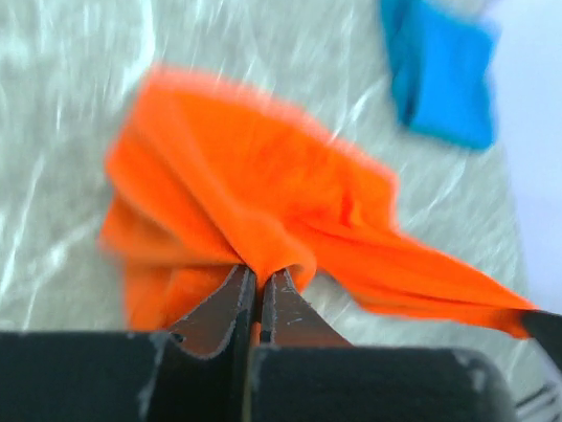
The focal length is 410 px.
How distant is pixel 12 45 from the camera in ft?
0.995

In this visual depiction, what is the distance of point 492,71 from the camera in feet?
2.556

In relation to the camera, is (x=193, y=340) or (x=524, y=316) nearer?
(x=193, y=340)

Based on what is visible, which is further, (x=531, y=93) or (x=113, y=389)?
(x=531, y=93)

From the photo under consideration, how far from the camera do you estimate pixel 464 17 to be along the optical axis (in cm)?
64.1

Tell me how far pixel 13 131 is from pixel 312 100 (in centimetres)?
29.8

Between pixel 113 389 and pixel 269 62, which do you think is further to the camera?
pixel 269 62

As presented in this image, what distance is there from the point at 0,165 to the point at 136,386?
31.8cm

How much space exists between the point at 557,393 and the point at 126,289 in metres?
0.742

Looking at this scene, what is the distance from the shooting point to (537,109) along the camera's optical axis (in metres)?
0.711

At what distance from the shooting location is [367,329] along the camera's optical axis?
0.462 m

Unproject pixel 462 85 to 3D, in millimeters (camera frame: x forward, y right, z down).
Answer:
(613, 272, -189)

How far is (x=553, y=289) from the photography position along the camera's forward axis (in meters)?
0.681

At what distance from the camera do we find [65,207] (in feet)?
1.003

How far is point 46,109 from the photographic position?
12.20 inches

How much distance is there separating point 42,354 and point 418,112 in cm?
55.7

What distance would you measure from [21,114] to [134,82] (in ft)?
0.306

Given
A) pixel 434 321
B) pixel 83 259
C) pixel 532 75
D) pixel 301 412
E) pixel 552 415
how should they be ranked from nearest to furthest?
pixel 301 412 → pixel 83 259 → pixel 434 321 → pixel 552 415 → pixel 532 75

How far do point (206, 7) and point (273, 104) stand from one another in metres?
0.115

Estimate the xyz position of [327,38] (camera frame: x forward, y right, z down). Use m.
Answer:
(0.504, 0.057, -0.213)

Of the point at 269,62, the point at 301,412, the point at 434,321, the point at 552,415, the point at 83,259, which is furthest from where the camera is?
the point at 552,415

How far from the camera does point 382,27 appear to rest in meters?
0.574

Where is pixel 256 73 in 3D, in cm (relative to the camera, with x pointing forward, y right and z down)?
(43.2, -2.5, -14.4)
